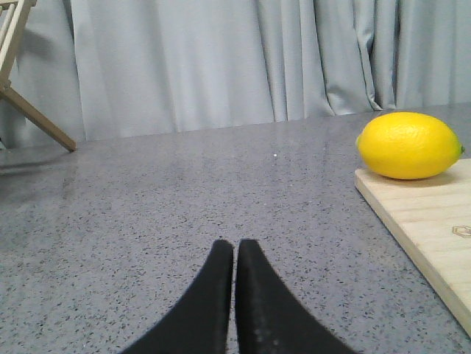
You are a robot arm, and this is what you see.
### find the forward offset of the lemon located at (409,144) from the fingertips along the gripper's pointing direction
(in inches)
around 8.2 in

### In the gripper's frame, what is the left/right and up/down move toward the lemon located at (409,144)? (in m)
right 0.156 m, down 0.027 m

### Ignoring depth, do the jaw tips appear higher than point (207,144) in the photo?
no

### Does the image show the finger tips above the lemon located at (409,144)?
no

